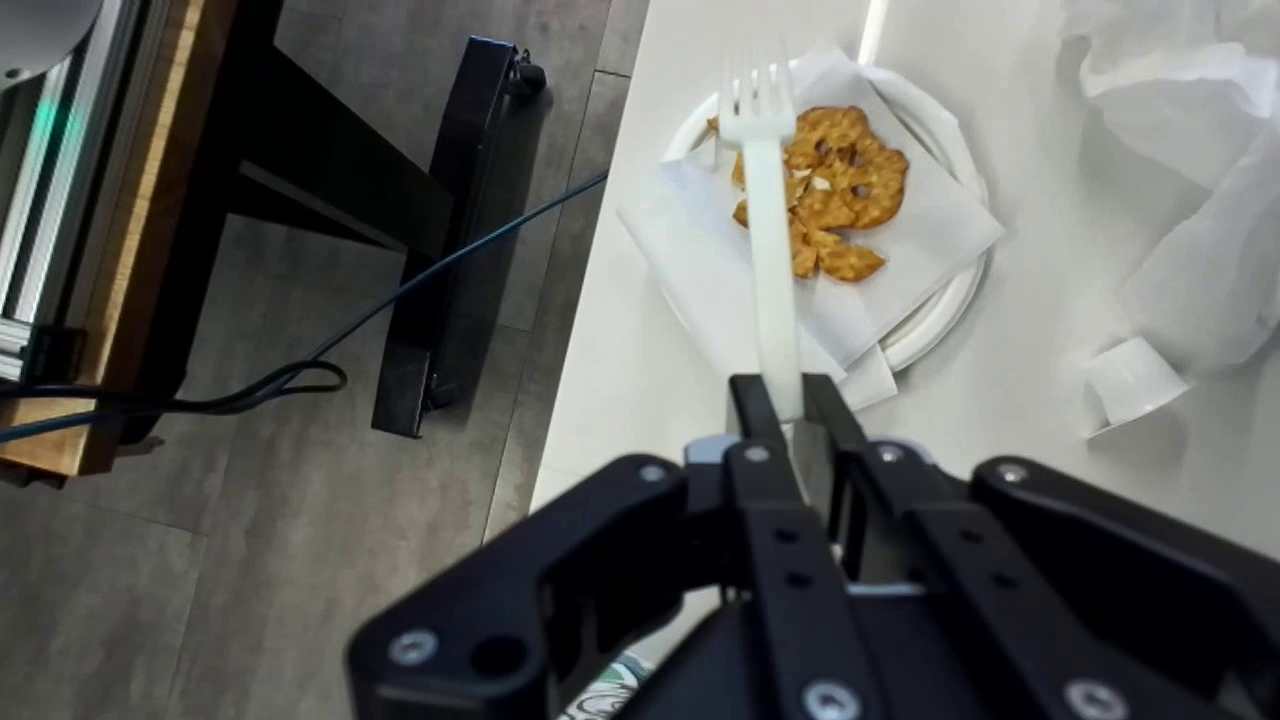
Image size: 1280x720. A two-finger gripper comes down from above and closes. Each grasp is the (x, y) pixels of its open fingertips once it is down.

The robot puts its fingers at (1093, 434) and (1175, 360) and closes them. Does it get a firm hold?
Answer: Yes

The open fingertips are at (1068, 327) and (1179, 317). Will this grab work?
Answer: No

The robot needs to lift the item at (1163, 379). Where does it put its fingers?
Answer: [[1071, 374], [1184, 369]]

